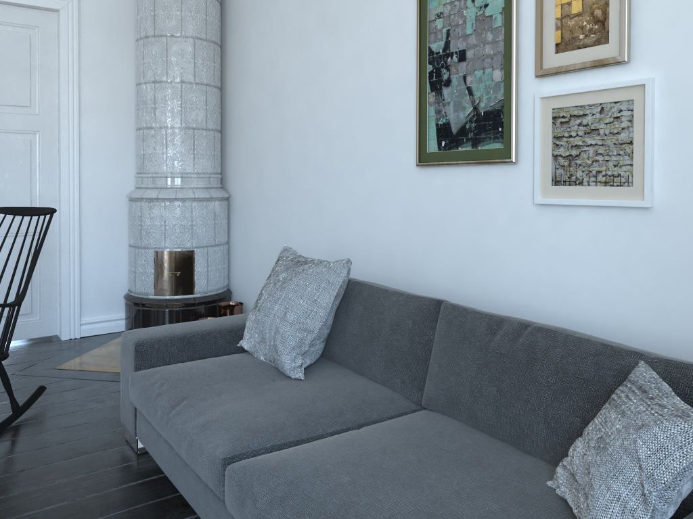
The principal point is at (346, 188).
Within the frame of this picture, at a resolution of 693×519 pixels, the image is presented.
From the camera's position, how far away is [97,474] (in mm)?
2321

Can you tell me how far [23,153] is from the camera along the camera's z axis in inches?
164

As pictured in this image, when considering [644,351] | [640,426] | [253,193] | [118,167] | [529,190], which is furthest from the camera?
[118,167]

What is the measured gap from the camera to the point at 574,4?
2.07 m

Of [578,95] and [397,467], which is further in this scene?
[578,95]

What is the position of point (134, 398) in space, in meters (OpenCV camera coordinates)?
(-0.83, 0.82, 2.33)

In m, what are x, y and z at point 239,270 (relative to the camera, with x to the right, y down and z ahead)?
(-0.78, 0.60, 4.33)

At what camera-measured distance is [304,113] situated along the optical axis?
11.7 feet

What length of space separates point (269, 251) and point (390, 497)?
8.60 feet

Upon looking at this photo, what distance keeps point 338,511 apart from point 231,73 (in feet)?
11.6

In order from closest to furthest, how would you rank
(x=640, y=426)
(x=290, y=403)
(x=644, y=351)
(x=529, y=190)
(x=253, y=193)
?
(x=640, y=426) → (x=644, y=351) → (x=290, y=403) → (x=529, y=190) → (x=253, y=193)

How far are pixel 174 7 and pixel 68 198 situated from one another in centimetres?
155

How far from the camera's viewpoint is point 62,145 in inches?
167

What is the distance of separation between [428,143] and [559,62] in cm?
73

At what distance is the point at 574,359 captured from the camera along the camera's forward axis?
1.65 meters

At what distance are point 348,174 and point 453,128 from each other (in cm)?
81

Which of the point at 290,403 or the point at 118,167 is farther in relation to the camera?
the point at 118,167

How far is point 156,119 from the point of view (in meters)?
4.10

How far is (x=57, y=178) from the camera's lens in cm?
429

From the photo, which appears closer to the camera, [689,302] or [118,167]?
[689,302]

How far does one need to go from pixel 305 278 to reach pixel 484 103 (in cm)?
103

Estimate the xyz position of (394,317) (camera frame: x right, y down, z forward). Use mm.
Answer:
(184, 491, 2268)

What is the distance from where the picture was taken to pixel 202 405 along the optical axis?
207 cm
